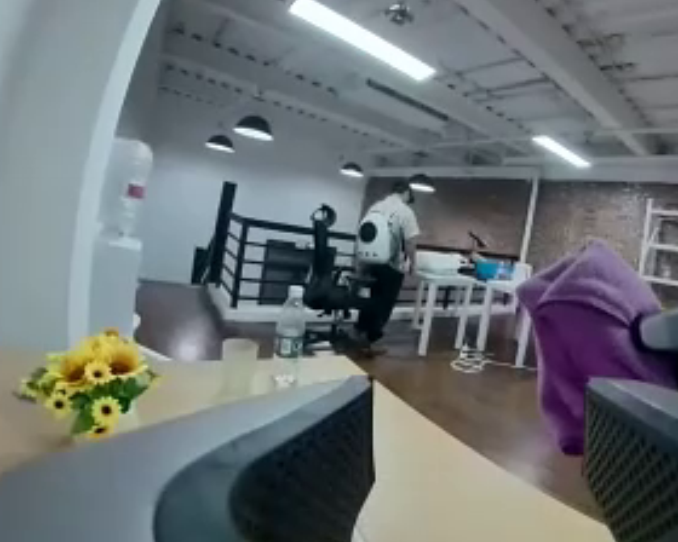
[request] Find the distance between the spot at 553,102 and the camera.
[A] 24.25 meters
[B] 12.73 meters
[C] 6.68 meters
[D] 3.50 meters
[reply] D
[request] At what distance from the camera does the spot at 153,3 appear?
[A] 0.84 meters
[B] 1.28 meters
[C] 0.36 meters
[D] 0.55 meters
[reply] B
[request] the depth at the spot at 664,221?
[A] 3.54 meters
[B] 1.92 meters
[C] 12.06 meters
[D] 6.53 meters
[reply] A
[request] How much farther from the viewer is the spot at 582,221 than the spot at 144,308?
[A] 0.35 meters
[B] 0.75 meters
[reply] B
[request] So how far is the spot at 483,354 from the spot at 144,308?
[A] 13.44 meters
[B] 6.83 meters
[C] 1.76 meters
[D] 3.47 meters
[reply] D
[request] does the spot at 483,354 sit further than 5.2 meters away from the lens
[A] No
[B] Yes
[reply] A
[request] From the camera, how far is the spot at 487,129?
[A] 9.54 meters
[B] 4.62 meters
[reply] B
